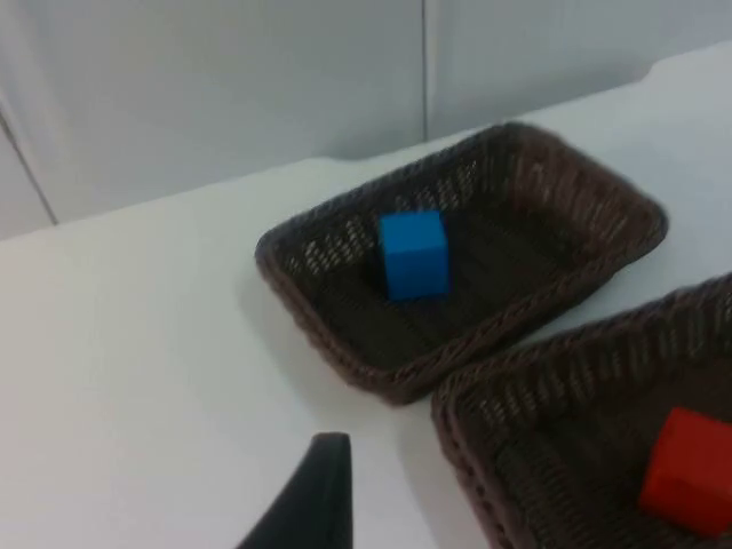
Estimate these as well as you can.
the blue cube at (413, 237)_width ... 5 centimetres
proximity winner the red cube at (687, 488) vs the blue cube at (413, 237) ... the red cube
